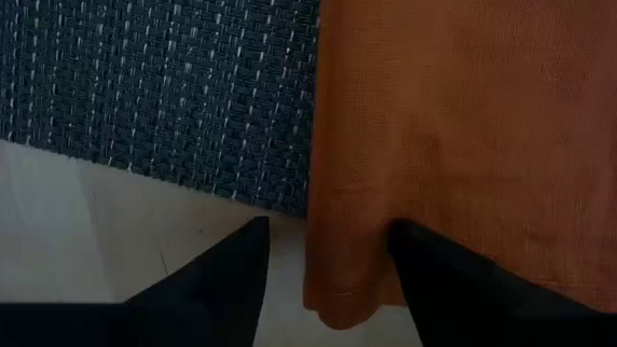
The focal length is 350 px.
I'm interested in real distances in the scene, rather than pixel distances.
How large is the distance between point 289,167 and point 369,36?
0.143 feet

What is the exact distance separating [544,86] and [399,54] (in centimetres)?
4.3

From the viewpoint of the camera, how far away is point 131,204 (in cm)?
11.0

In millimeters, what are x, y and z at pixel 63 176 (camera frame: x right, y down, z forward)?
(-79, 1, 109)

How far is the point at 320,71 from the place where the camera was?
99 millimetres

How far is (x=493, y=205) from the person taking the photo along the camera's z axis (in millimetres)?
106

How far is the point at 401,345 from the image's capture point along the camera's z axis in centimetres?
11.7

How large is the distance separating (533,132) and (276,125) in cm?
7.5

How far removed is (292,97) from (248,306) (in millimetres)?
60

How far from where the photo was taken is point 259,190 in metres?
0.11

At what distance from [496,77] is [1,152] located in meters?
0.15

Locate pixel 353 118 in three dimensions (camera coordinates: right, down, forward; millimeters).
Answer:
(12, -15, 97)

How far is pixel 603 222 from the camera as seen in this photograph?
0.10 m

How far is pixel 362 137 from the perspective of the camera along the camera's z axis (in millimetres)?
98

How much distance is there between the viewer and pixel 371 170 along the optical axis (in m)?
0.10

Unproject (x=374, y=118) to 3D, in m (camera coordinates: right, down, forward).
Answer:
(0.018, -0.015, 0.098)

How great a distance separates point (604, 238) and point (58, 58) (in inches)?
6.81

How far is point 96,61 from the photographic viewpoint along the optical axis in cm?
10.4
